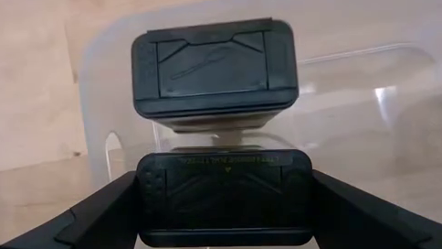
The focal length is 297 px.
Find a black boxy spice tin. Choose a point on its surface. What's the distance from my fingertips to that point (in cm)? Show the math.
Where the fingertips would meet: at (218, 185), depth ~ 11.0 cm
Black boxy spice tin: at (225, 196), depth ~ 9.1 cm
Ahead = object depth - fingertip depth = 9.1 - 11.0 = -1.9 cm
Right of the fingertips ~ 0.1 cm
Down from the fingertips ~ 0.0 cm
Total distance = sqrt(ahead**2 + right**2 + down**2) = sqrt((-1.9)**2 + 0.1**2 + 0.0**2) = 1.9 cm
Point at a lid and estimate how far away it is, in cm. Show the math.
Position in the image: (153, 196)
Opposite edges: (142, 199), (312, 197)
Span in pixels = sqrt((312 - 142)**2 + (199 - 197)**2) = 170 px
Physical span ~ 5.3 cm
Distance = focal length * physical span / span in pixels = 297 * 5.3 / 170 = 9.3 cm
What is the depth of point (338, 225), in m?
0.08
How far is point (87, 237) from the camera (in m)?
0.07
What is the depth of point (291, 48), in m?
0.10
